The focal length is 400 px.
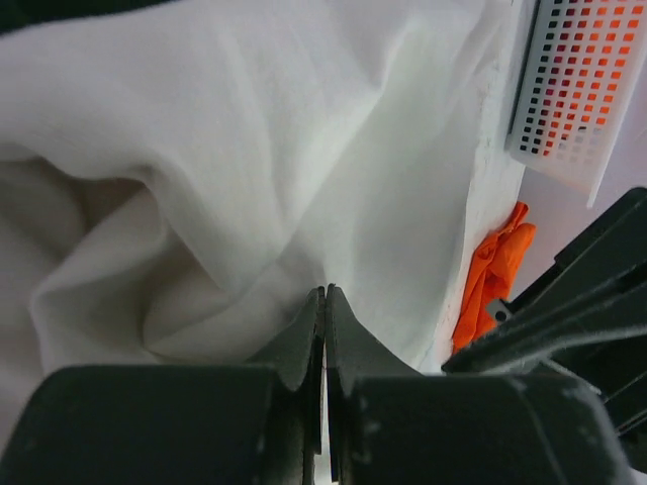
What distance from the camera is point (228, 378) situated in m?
0.033

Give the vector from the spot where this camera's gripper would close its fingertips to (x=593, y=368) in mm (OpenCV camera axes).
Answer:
(116, 35, 20)

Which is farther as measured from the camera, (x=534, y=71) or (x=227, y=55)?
(x=534, y=71)

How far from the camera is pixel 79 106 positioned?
0.069m

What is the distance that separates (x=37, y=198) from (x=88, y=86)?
29 millimetres

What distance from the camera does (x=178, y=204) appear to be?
88 mm

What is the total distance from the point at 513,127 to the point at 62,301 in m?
0.506

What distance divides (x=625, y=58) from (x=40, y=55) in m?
0.448

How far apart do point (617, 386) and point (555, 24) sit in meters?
0.378

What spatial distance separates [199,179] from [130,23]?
33 mm

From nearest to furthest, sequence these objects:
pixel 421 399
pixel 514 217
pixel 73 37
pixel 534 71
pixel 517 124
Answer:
1. pixel 421 399
2. pixel 73 37
3. pixel 534 71
4. pixel 517 124
5. pixel 514 217

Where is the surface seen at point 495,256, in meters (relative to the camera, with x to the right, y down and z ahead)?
(0.222, 0.016, 0.527)

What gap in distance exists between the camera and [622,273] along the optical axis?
15.6 centimetres

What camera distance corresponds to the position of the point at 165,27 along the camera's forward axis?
0.082m

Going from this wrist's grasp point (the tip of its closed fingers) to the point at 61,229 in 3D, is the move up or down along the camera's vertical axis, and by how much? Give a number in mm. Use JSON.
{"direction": "up", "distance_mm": 22}

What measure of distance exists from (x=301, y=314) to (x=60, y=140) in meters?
0.068

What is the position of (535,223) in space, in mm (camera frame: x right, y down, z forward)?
(362, -36, 693)

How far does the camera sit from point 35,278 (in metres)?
0.085

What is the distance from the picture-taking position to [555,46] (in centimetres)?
39.6

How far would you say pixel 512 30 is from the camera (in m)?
0.374

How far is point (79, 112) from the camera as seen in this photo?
0.069 meters

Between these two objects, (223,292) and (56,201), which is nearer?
(56,201)

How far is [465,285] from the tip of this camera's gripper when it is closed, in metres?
0.421

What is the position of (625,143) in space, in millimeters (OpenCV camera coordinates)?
(435, -148, 576)

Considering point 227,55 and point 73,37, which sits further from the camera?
point 227,55

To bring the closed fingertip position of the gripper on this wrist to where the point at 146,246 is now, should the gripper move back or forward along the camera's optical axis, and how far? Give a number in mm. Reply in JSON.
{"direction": "back", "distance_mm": 59}

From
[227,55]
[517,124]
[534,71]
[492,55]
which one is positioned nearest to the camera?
[227,55]
